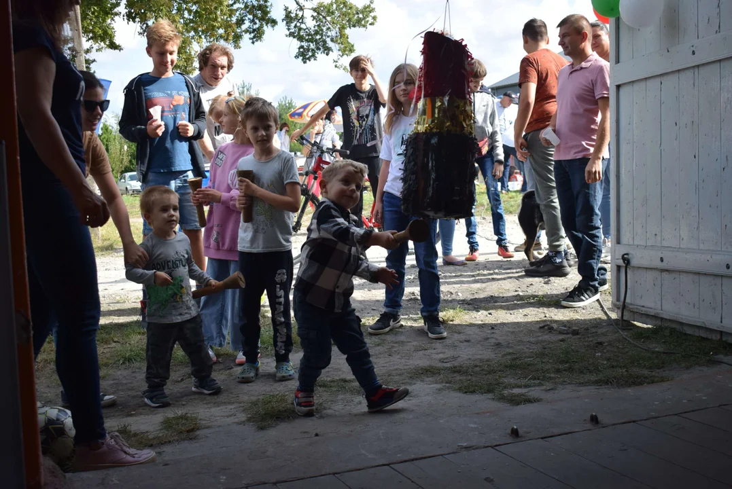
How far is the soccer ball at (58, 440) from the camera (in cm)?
282.2
